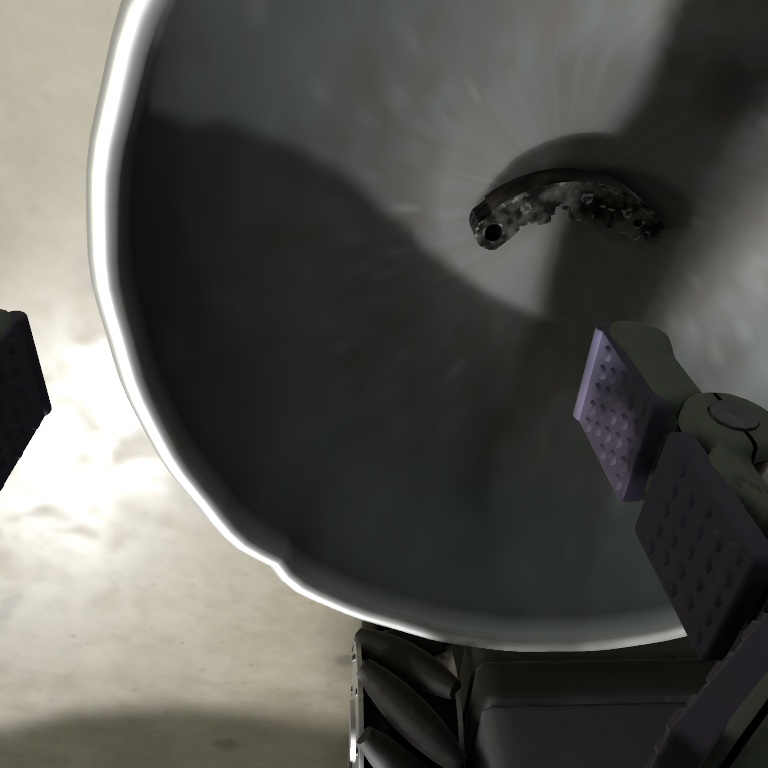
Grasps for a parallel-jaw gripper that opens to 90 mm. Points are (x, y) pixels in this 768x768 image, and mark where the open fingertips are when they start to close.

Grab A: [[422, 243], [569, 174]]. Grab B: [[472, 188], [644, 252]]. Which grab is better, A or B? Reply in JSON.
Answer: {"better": "B", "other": "finger_hits_object"}

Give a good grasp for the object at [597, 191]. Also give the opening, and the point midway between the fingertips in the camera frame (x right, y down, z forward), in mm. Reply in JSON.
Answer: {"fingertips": [[560, 234], [574, 143]], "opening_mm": 41, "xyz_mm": [81, -86, 313]}

